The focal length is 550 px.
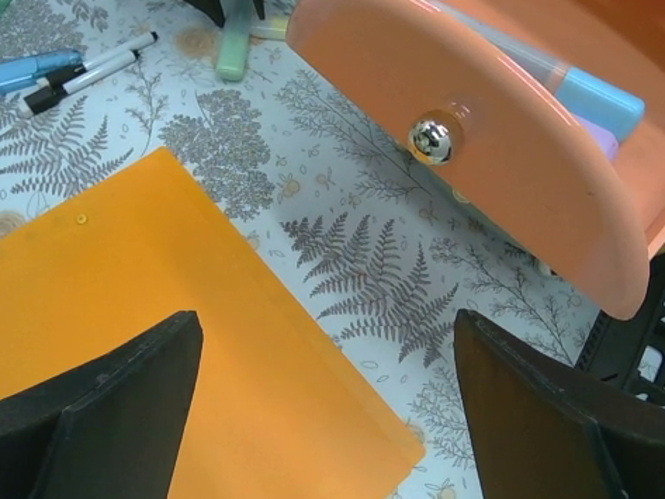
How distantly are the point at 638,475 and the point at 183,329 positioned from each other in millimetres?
100

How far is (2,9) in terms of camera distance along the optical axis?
509 millimetres

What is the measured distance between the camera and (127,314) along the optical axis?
39.2 centimetres

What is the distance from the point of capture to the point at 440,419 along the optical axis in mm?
382

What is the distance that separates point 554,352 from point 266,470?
22.4 centimetres

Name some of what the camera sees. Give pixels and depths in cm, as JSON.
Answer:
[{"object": "orange folder", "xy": [134, 262], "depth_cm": 40.9}, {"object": "open drawer", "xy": [485, 163], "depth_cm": 23.0}]

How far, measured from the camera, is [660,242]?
0.716 feet

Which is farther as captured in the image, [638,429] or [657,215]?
[657,215]

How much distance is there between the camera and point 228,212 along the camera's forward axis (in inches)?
17.26

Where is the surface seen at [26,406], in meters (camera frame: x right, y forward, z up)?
(-0.045, 0.081, -0.023)

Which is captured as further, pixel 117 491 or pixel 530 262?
pixel 530 262

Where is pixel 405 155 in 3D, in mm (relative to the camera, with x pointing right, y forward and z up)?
(62, 470, 80)

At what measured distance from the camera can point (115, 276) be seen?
1.323 feet

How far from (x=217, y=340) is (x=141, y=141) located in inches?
7.39

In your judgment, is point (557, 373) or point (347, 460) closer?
point (557, 373)

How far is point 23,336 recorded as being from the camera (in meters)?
0.378

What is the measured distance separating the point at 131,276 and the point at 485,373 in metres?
0.337

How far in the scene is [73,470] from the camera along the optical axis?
7.7cm
